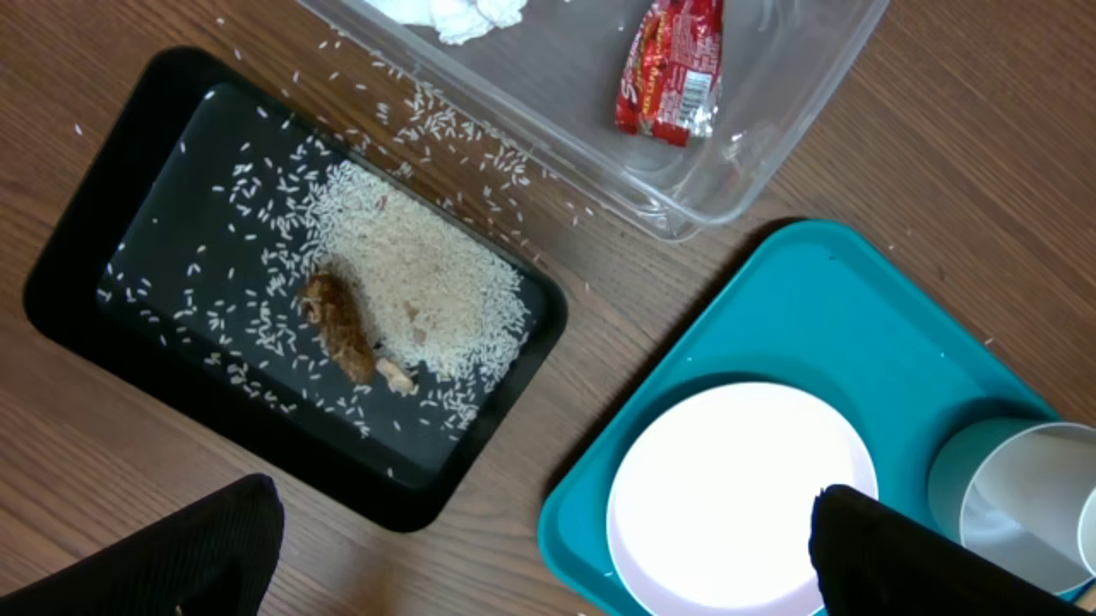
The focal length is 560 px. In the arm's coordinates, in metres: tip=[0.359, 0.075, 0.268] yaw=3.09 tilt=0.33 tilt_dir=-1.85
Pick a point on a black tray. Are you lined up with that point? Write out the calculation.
Black tray: pixel (146, 211)
Spot straight below the gripper: (515, 305)
Offset right in the image: about -0.230 m
Offset up in the image: about 0.057 m
Image right, in the arm's axes = (cos(yaw), sin(yaw)) = (cos(3.09), sin(3.09)) = (-0.999, 0.052)
Image up, in the arm's axes = (-sin(yaw), cos(yaw)) = (-0.052, -0.999)
Move = offset right * image right + offset up * image up = -0.230 * (-0.999, 0.052) + 0.057 * (-0.052, -0.999) = (0.227, -0.069) m
Goal = tip + move = (0.359, 0.075) + (0.227, -0.069) = (0.586, 0.006) m
Length of the move = sqrt(0.227^2 + (-0.069)^2) = 0.237 m
Lined up (within 0.02 m)? 0.237 >= 0.02, so no
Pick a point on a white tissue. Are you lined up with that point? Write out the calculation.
White tissue: pixel (466, 24)
Spot straight below the gripper: (515, 305)
Offset right in the image: about -0.031 m
Offset up in the image: about 0.167 m
Image right, in the arm's axes = (cos(yaw), sin(yaw)) = (cos(3.09), sin(3.09)) = (-0.999, 0.052)
Image up, in the arm's axes = (-sin(yaw), cos(yaw)) = (-0.052, -0.999)
Move = offset right * image right + offset up * image up = -0.031 * (-0.999, 0.052) + 0.167 * (-0.052, -0.999) = (0.022, -0.168) m
Goal = tip + move = (0.359, 0.075) + (0.022, -0.168) = (0.381, -0.093) m
Length of the move = sqrt(0.022^2 + (-0.168)^2) = 0.169 m
Lined up (within 0.02 m)? 0.169 >= 0.02, so no
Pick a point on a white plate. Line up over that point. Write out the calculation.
White plate: pixel (728, 467)
Spot straight below the gripper: (515, 305)
Offset right in the image: about 0.149 m
Offset up in the image: about -0.113 m
Image right, in the arm's axes = (cos(yaw), sin(yaw)) = (cos(3.09), sin(3.09)) = (-0.999, 0.052)
Image up, in the arm's axes = (-sin(yaw), cos(yaw)) = (-0.052, -0.999)
Move = offset right * image right + offset up * image up = 0.149 * (-0.999, 0.052) + (-0.113) * (-0.052, -0.999) = (-0.143, 0.121) m
Goal = tip + move = (0.359, 0.075) + (-0.143, 0.121) = (0.216, 0.196) m
Length of the move = sqrt((-0.143)^2 + 0.121^2) = 0.187 m
Already lined up (within 0.02 m)? 0.187 >= 0.02, so no
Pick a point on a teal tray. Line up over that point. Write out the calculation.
Teal tray: pixel (819, 324)
Spot straight below the gripper: (515, 305)
Offset right in the image: about 0.207 m
Offset up in the image: about -0.012 m
Image right, in the arm's axes = (cos(yaw), sin(yaw)) = (cos(3.09), sin(3.09)) = (-0.999, 0.052)
Image up, in the arm's axes = (-sin(yaw), cos(yaw)) = (-0.052, -0.999)
Move = offset right * image right + offset up * image up = 0.207 * (-0.999, 0.052) + (-0.012) * (-0.052, -0.999) = (-0.206, 0.023) m
Goal = tip + move = (0.359, 0.075) + (-0.206, 0.023) = (0.153, 0.098) m
Length of the move = sqrt((-0.206)^2 + 0.023^2) = 0.207 m
Already lined up (within 0.02 m)? 0.207 >= 0.02, so no
